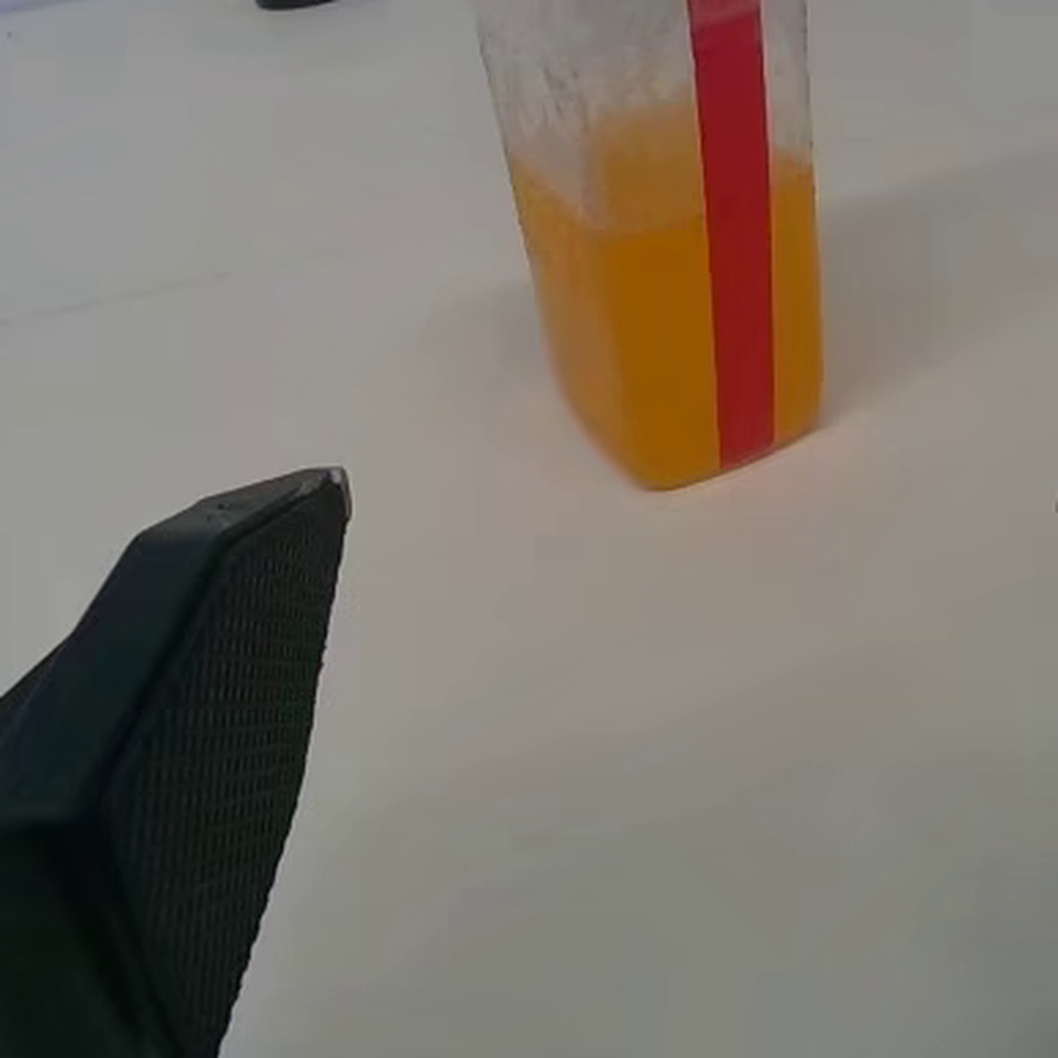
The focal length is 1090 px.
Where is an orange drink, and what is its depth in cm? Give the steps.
Position in the image: (663, 336)
Edge pixels: (501, 122), (809, 105)
Size in the image = sqrt((809 - 501)**2 + (122 - 105)**2) = 308 px
Physical size ~ 5.5 cm
Depth = focal length * physical size / size in the image = 1090 * 5.5 / 308 = 19.5 cm
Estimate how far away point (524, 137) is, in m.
0.192
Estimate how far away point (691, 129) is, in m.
0.174
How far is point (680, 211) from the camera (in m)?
0.181
